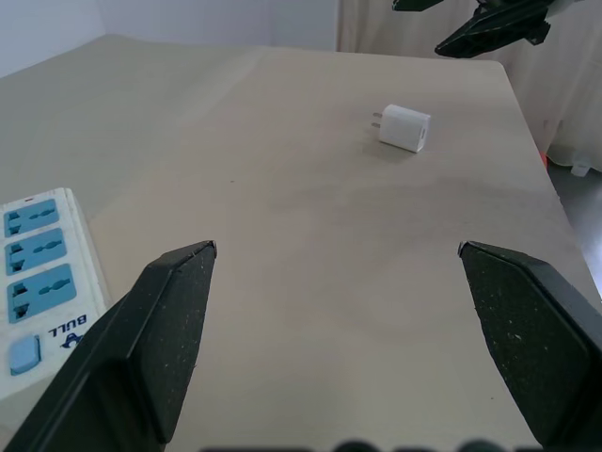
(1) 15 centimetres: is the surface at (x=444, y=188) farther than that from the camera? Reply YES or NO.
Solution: YES
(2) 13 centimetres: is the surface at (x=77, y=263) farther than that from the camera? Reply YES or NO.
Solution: YES
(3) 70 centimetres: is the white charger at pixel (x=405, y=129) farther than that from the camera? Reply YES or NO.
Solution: NO
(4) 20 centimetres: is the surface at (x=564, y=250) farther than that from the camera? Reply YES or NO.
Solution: YES
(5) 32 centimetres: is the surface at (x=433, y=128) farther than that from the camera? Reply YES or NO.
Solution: YES
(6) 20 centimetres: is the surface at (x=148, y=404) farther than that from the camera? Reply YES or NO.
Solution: NO
